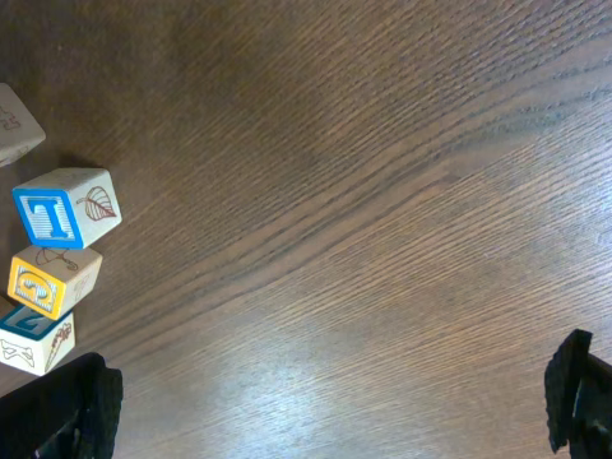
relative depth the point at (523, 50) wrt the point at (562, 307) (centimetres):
-4.2
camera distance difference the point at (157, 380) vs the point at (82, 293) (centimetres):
4.0
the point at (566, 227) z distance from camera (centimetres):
17.4
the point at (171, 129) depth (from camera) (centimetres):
19.4
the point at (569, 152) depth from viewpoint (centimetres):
16.1
